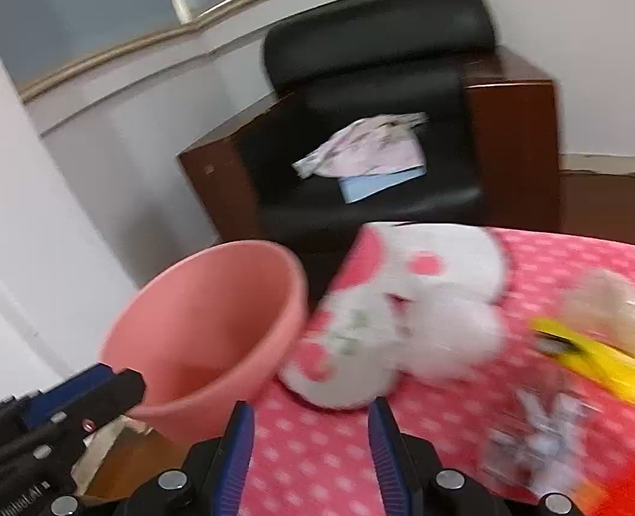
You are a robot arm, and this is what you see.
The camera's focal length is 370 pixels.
If I'm looking through this camera, how far away is pixel [415, 264] (m)?
=> Looks like 0.325 meters.
Pixel [217, 133]: more than 0.4 meters from the lens or not? Yes or no?
=> Yes.
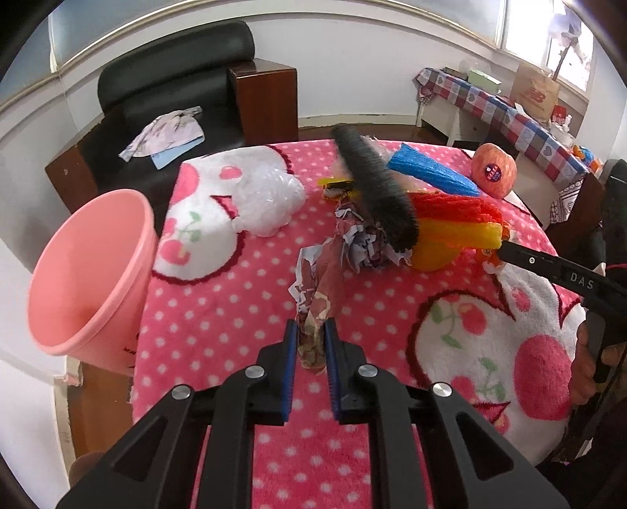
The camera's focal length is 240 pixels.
If I'm looking through this camera, how far away is pixel [493, 403] (m)?
=> Looks like 0.128 meters.
Pixel [120, 341]: more than 0.34 meters from the lens or not? Yes or no?
=> No.
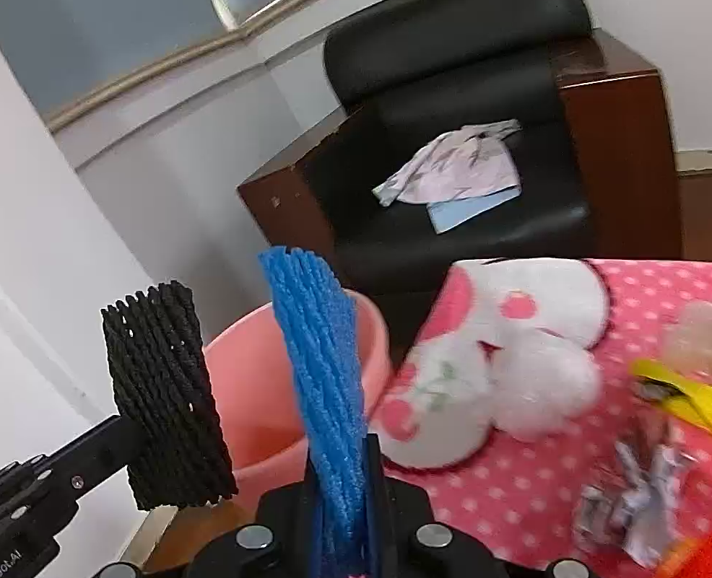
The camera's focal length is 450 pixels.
If I'm looking through this camera, how far away is pixel [159, 209] (m)?
=> Looks like 1.204 meters.
Pixel [681, 153]: more than 0.6 meters from the lens or not? Yes or no?
=> Yes.
